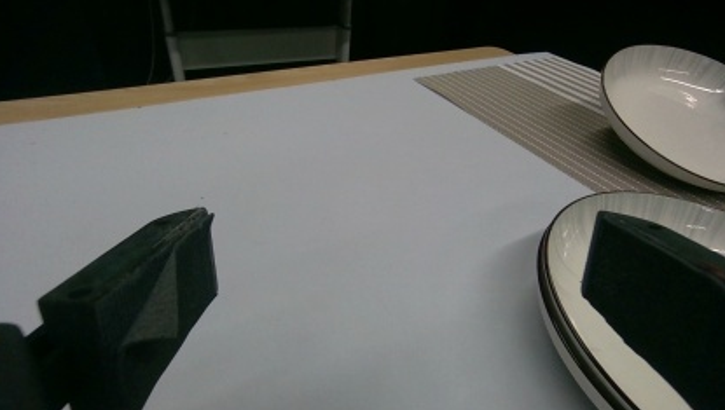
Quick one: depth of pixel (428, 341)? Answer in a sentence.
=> Looking through the camera, pixel (428, 341) is about 19.0 centimeters away.
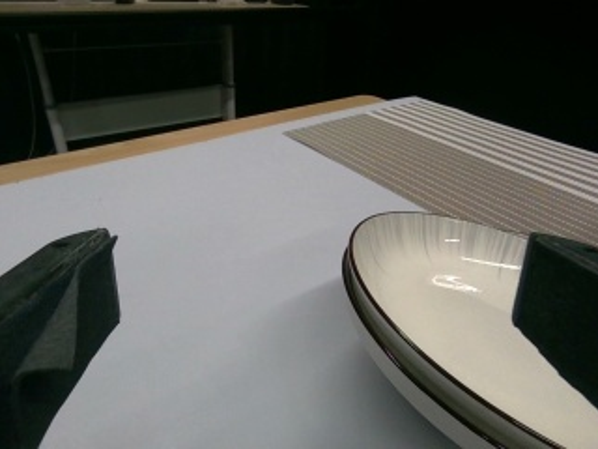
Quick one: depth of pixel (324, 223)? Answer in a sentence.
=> Looking through the camera, pixel (324, 223) is about 34.9 centimeters away.
